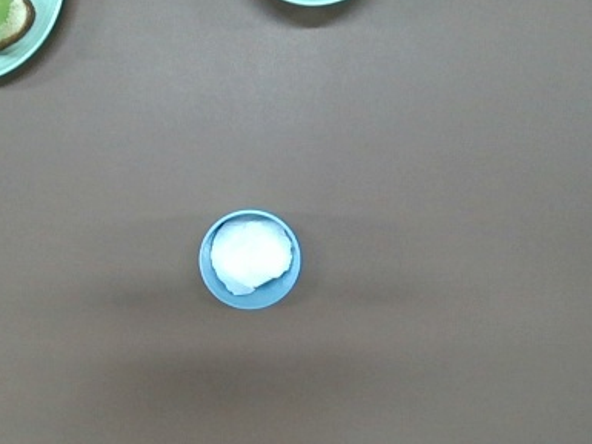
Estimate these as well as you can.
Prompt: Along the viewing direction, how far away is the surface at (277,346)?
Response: 57.8 cm

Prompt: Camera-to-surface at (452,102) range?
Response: 55.9 cm

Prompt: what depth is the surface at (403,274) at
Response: 57.7 cm

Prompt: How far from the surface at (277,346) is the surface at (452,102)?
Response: 27.9 cm

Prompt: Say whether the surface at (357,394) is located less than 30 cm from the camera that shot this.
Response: nope

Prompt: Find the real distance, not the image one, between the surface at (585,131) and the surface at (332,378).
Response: 32.6 cm

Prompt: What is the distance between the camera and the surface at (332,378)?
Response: 58.6 cm

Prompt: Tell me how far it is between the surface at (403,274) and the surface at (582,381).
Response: 20.7 cm

